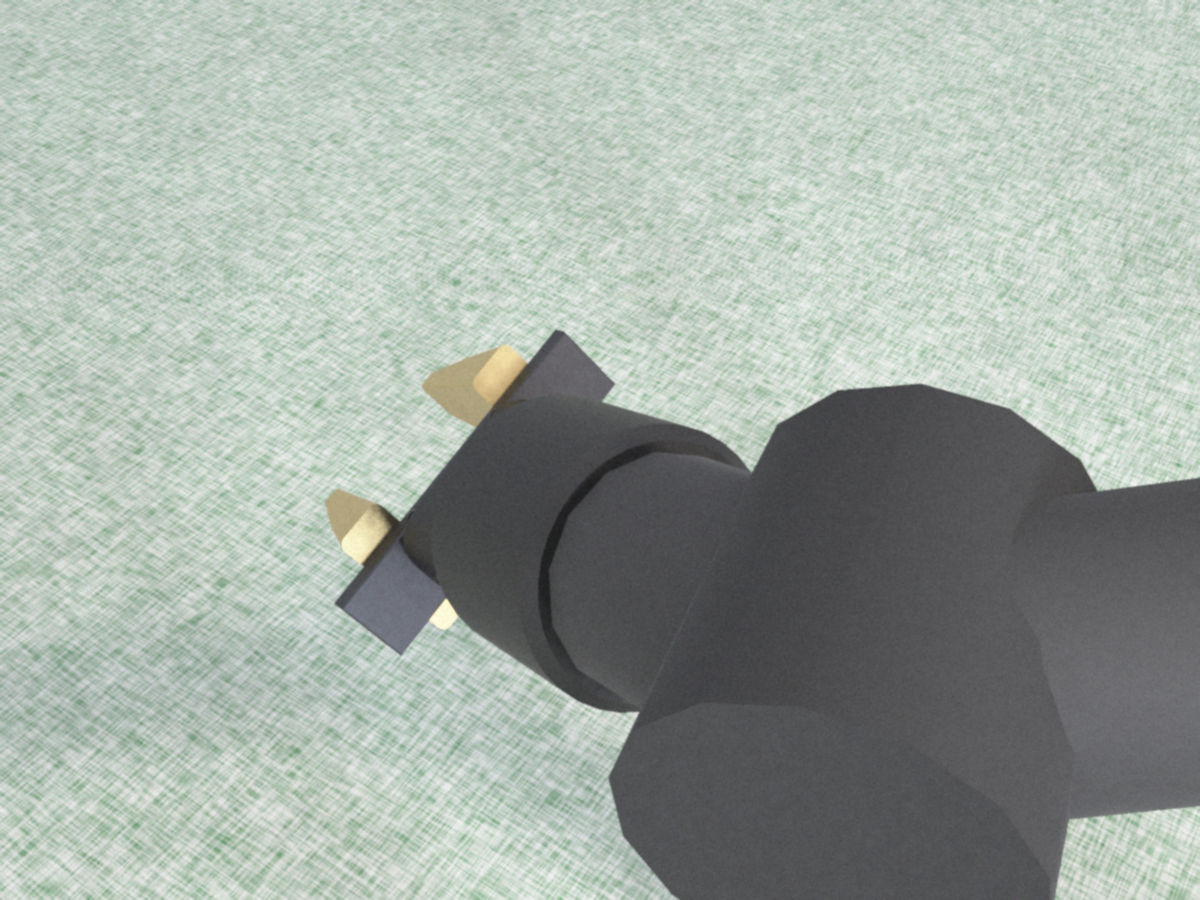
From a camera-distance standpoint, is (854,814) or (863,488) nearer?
(854,814)

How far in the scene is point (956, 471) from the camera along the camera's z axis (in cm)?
22.6

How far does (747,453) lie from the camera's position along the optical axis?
37.55 inches

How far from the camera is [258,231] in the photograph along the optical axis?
1.120 m

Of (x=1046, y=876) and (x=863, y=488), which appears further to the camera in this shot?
(x=863, y=488)

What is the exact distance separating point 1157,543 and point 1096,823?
1.965ft

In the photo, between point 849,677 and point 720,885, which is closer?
point 849,677

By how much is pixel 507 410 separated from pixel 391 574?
0.211 ft

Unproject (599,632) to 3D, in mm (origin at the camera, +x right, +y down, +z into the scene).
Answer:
(0, 35, 268)

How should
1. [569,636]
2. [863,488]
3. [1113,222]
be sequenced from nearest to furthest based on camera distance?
[863,488]
[569,636]
[1113,222]

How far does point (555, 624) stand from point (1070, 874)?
0.545m

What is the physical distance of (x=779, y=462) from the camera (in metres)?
0.245

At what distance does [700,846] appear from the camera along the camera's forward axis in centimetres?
22.3

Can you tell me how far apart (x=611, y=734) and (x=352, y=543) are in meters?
0.448

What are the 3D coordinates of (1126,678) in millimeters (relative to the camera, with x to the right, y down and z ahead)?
(78, 34, 207)

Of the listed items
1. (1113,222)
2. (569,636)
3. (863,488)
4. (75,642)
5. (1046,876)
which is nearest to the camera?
(1046,876)

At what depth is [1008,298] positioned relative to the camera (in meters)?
1.092

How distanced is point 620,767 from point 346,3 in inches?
51.85

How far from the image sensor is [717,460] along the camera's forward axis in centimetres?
30.0

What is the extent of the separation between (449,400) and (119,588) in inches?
20.04

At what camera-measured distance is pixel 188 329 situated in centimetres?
102.8

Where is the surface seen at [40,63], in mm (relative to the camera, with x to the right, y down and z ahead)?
(-517, -357, 1301)

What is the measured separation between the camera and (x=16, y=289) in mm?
1055
